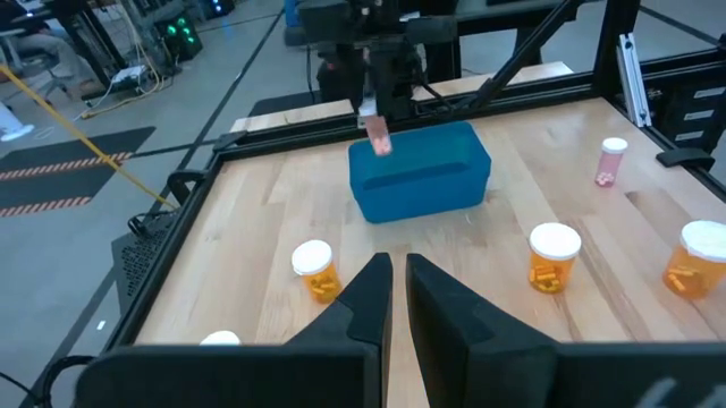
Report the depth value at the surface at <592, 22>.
287.9 cm
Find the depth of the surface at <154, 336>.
44.3 cm
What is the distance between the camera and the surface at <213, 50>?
456.0 cm
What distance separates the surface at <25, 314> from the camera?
171.4 cm
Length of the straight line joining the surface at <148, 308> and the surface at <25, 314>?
184.8 cm
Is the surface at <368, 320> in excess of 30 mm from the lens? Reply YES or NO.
YES
